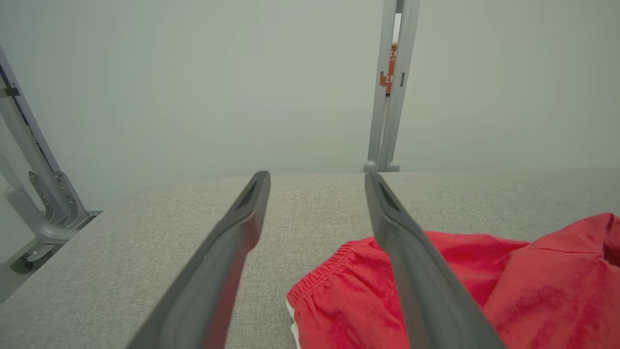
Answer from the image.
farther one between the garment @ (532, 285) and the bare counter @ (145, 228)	the bare counter
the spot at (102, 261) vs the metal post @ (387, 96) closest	the spot at (102, 261)
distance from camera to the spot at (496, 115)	25.5 in
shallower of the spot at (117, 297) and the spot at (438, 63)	the spot at (117, 297)
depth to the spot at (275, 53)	23.0 in
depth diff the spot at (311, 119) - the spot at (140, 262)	16.2 in
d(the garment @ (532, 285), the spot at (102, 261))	16.0 in
